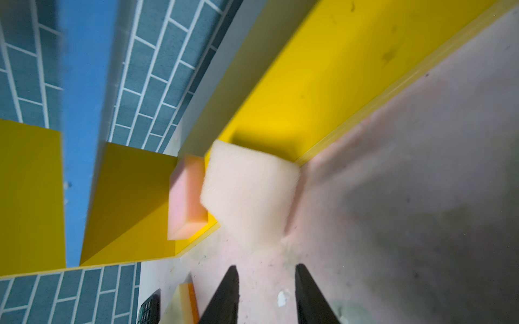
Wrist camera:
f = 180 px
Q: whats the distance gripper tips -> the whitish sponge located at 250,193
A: 6.4 cm
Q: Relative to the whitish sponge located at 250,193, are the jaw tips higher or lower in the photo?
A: lower
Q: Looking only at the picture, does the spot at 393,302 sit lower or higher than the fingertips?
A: lower
